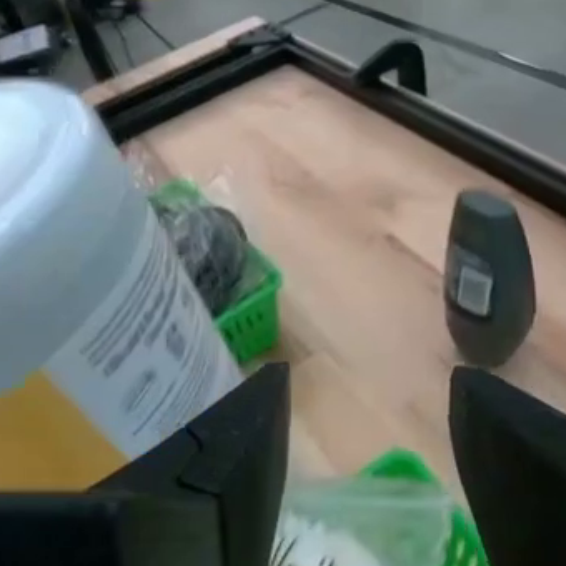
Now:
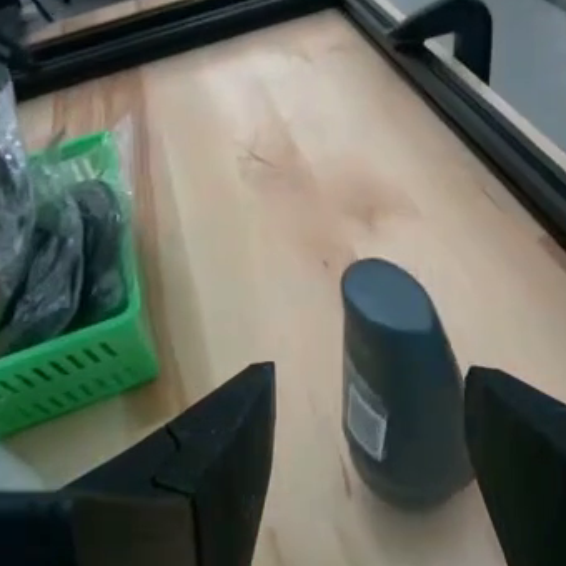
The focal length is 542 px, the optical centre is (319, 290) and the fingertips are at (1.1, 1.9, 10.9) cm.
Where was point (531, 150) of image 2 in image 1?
[493, 140]
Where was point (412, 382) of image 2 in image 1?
[506, 248]
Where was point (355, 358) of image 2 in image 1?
[469, 246]
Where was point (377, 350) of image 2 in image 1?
[484, 232]
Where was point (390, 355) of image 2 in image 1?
[492, 234]
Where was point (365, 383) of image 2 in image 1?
[477, 259]
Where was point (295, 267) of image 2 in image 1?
[347, 249]
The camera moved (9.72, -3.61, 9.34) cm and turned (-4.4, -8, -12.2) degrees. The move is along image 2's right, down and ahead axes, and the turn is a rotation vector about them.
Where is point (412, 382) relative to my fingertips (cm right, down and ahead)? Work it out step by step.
Same point in image 1: (506, 248)
Lens distortion: small
Corrected for the turn = (506, 248) rotated by (4.4, 8, 12.2) degrees = (606, 254)
Shift in x = 606 - 412 = 194 px
Pixels from centre = 606 - 319 = 287 px
Depth = (focal length * move right - pixels from centre * move ahead) / shift = (542 * 9.72 - 287 * 9.34) / 194 = (5268.24 - 2680.58) / 194 = 2587.66 / 194 = 13.3 cm
Right of the camera = (x - centre x) * depth / focal length = (412 - 319) * 13.3 / 542 = 2.3 cm
Down from the camera = (y - centre y) * depth / focal length = (382 - 290) * 13.3 / 542 = 2.3 cm
From the fingertips = (right, down, depth) - fingertips = (2.3, 2.3, 13.3) - (1.1, 1.9, 10.9) = (1.2, 0.4, 2.4) cm
Between the fingers? no
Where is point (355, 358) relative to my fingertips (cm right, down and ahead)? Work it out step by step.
Same point in image 1: (469, 246)
Lens distortion: small
Corrected for the turn = (469, 246) rotated by (4.4, 8, 12.2) degrees = (566, 244)
Shift in x = 566 - 355 = 211 px
Pixels from centre = 566 - 319 = 247 px
Depth = (focal length * move right - pixels from centre * move ahead) / shift = (542 * 9.72 - 247 * 9.34) / 211 = (5268.24 - 2306.98) / 211 = 2961.26 / 211 = 14.0 cm
Right of the camera = (x - centre x) * depth / focal length = (355 - 319) * 14.0 / 542 = 0.9 cm
Down from the camera = (y - centre y) * depth / focal length = (358 - 290) * 14.0 / 542 = 1.8 cm
From the fingertips = (right, down, depth) - fingertips = (0.9, 1.8, 14.0) - (1.1, 1.9, 10.9) = (-0.2, -0.1, 3.1) cm
Between the fingers? no
